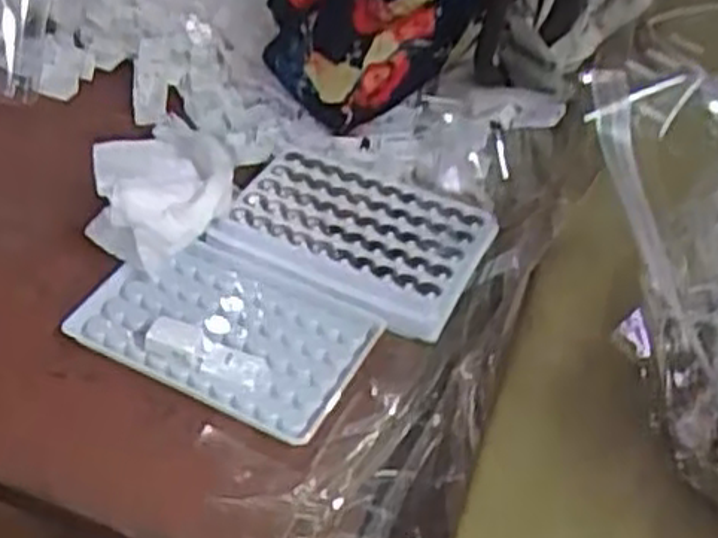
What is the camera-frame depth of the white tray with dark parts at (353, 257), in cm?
51.8
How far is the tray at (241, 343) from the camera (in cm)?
47.9
